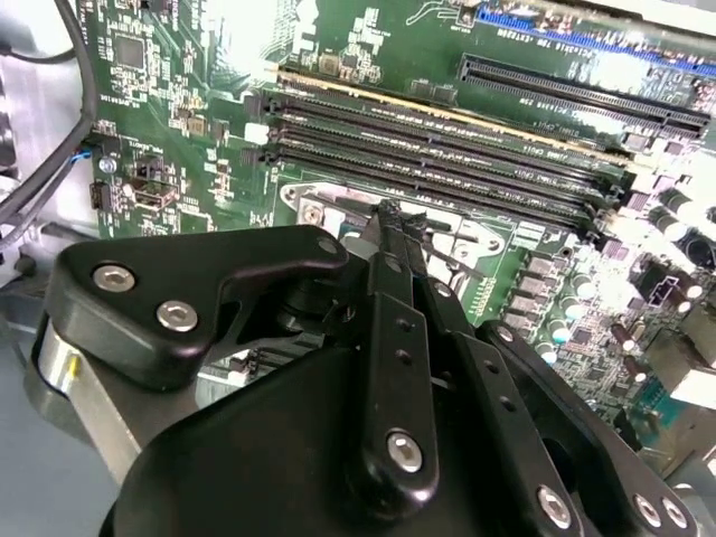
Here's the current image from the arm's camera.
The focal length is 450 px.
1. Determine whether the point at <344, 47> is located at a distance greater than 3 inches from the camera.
Yes
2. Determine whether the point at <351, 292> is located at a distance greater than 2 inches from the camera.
Yes
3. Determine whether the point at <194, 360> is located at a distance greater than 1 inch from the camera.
Yes
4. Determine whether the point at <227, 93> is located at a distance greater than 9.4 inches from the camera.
No
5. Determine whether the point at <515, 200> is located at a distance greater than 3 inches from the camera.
Yes
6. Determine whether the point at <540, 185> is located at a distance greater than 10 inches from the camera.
No
